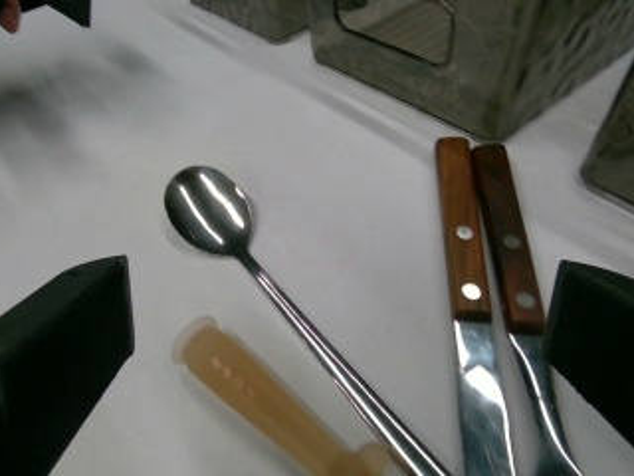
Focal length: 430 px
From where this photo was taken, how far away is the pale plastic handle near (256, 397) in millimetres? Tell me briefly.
It's about 135 millimetres away.

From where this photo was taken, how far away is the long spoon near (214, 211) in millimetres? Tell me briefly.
It's about 195 millimetres away.

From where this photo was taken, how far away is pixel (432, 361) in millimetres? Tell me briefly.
It's about 152 millimetres away.

